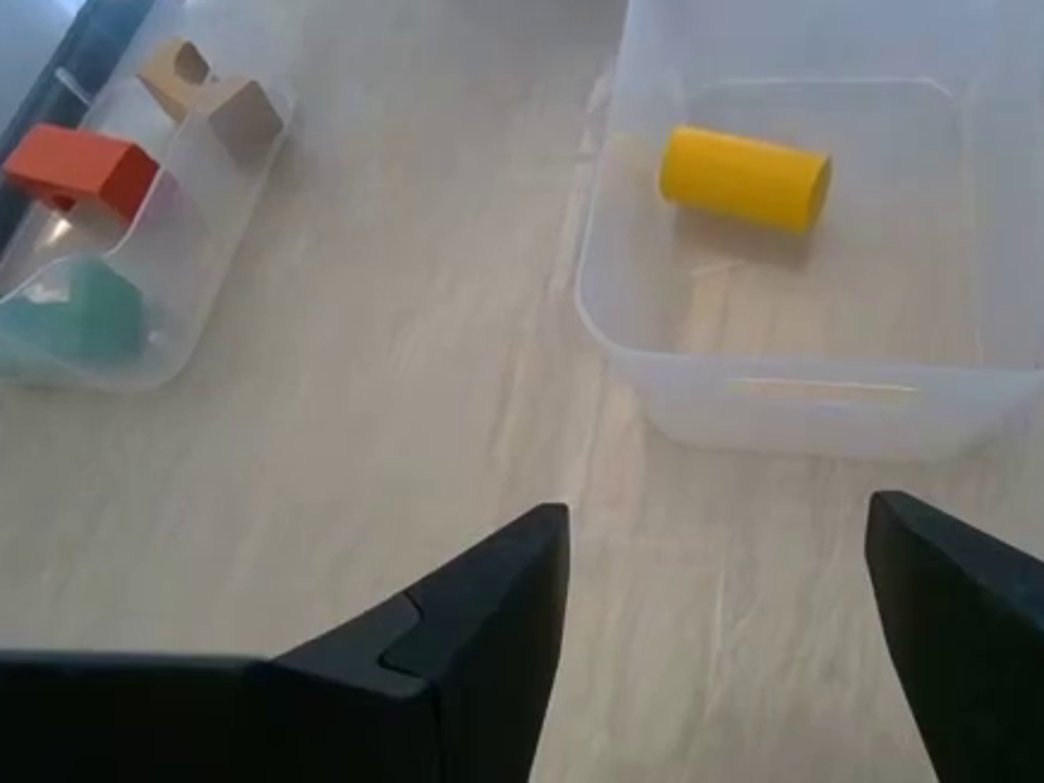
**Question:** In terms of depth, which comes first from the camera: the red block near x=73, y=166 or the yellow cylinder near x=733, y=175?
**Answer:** The yellow cylinder sits closer.

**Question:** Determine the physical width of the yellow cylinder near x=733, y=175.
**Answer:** 2.8cm

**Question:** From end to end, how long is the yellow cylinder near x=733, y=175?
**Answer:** My estimate is 6.3cm.

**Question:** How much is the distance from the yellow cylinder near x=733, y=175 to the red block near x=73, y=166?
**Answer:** Looks like 29.1cm.

